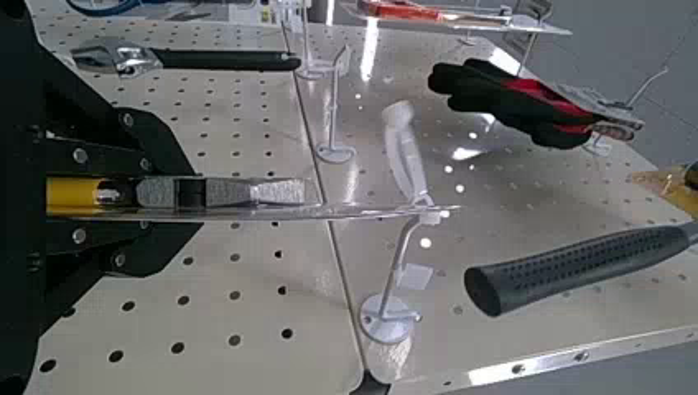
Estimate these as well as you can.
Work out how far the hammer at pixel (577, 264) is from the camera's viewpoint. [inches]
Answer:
6.7 inches
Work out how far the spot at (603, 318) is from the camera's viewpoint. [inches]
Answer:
9.6 inches
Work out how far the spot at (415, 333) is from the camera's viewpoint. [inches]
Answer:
8.5 inches
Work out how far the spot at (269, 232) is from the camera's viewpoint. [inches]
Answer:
10.0 inches
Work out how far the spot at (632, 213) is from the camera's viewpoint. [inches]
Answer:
13.4 inches
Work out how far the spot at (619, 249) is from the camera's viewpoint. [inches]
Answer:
7.0 inches
